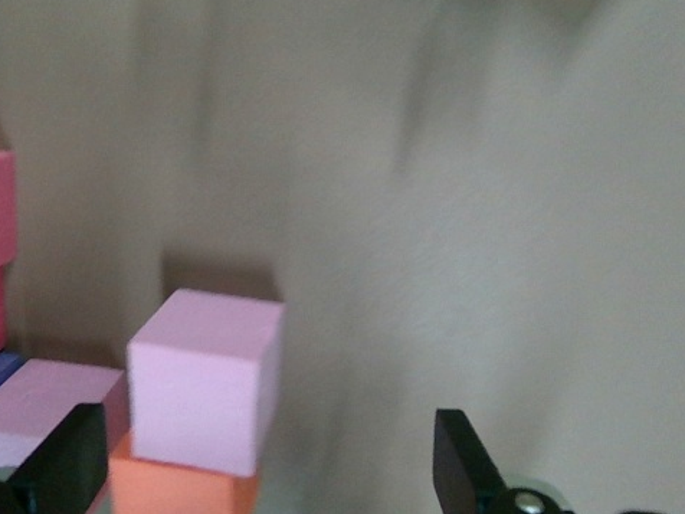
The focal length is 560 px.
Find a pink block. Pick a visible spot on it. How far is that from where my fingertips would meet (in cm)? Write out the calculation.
Where the fingertips would meet: at (271, 437), depth ≈ 16.4 cm
Pink block: at (205, 357), depth ≈ 24.3 cm
Ahead = object depth - fingertip depth = 24.3 - 16.4 = 7.9 cm
Right of the fingertips ≈ -3.4 cm
Down from the fingertips ≈ -0.5 cm
Total distance = √(ahead² + right² + down²) = √(7.9² + (-3.4)² + (-0.5)²) = 8.6 cm
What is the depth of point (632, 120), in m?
0.247
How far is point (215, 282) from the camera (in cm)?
29.7
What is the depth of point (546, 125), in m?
0.253
